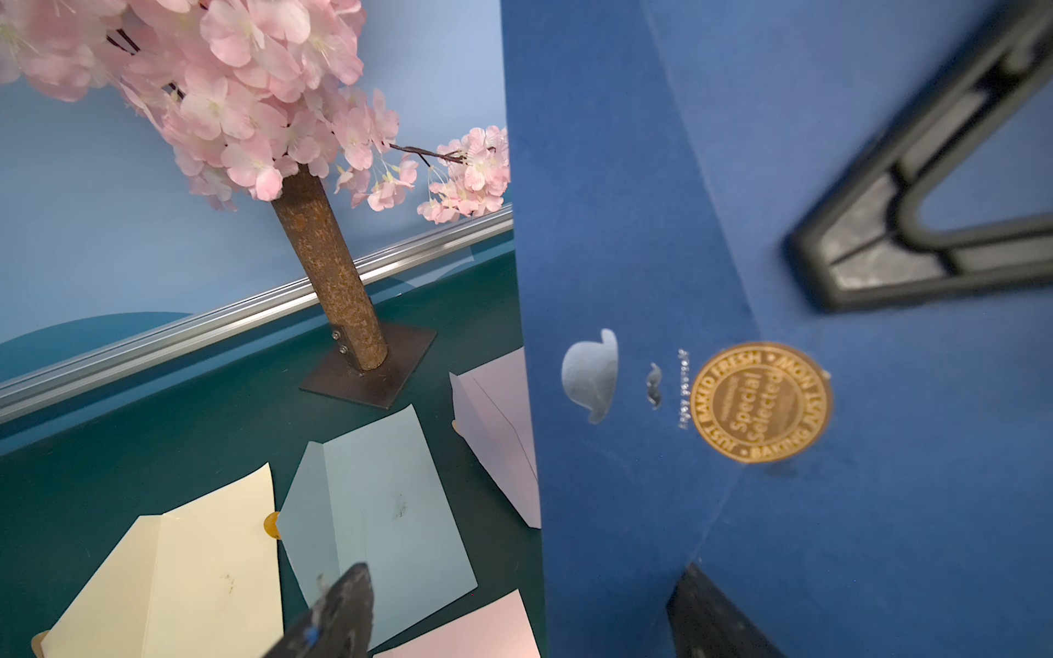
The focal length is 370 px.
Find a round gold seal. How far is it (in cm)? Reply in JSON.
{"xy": [762, 396], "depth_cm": 7.3}
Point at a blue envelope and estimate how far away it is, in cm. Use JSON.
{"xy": [692, 117], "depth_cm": 6.8}
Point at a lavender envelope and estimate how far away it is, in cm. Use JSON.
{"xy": [491, 403], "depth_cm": 44.4}
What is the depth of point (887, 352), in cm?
6.7
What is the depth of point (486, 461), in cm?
36.0
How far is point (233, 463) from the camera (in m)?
0.415
